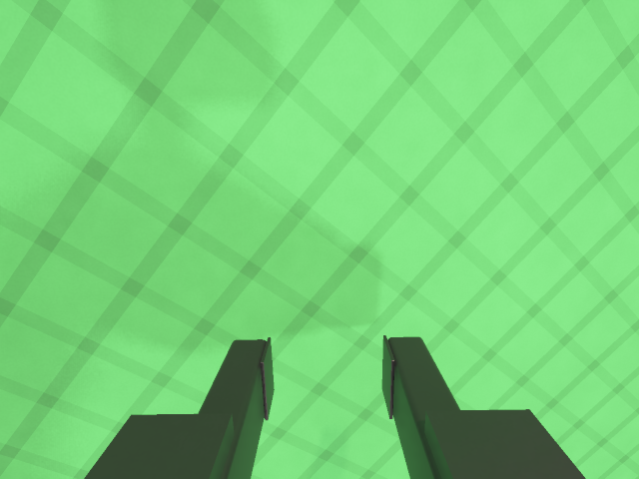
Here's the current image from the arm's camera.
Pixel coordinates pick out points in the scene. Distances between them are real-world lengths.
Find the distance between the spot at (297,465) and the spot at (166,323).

4.1 in

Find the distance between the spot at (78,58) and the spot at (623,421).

12.9 in

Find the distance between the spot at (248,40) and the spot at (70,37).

2.0 in

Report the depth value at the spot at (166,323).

5.2 in

